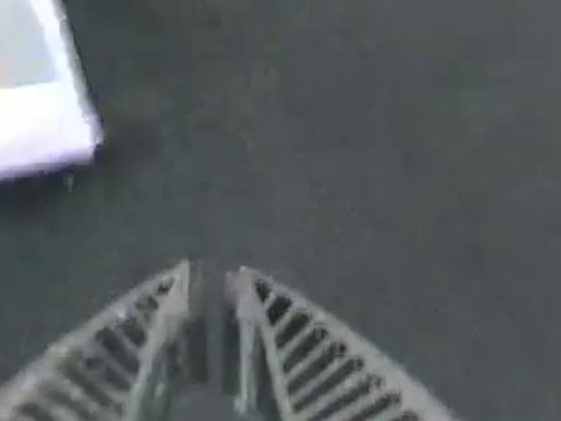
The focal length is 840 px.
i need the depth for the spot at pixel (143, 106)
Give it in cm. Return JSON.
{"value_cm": 30.7}

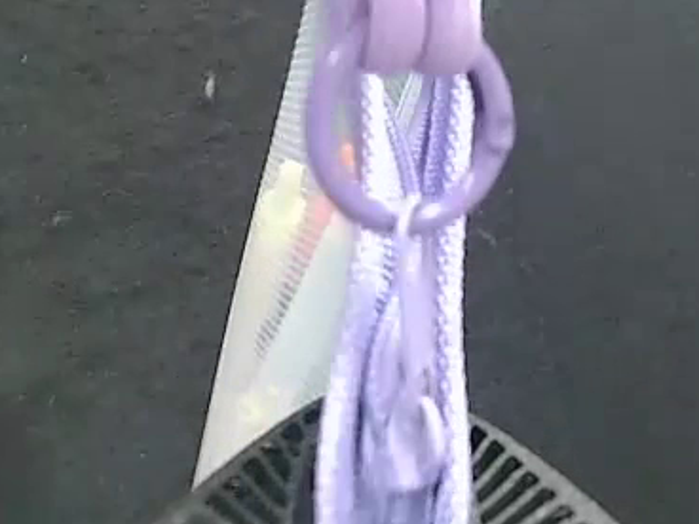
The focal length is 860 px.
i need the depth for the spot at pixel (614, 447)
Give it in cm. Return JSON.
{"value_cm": 32.5}

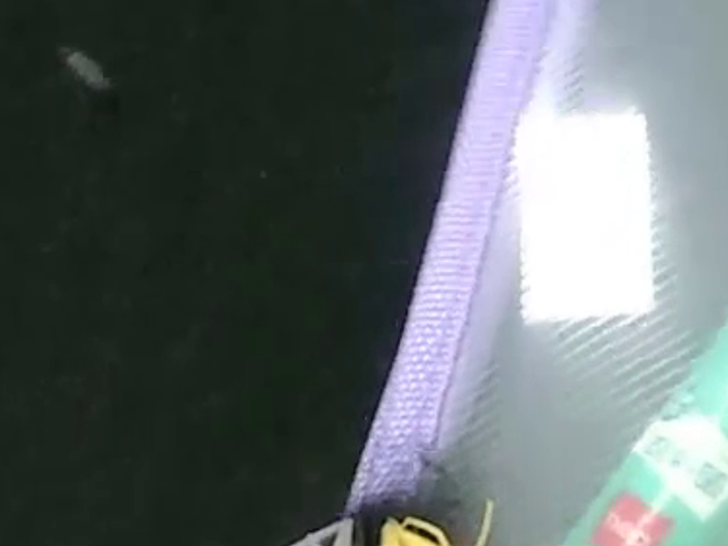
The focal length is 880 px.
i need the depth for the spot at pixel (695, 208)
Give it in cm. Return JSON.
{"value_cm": 14.3}

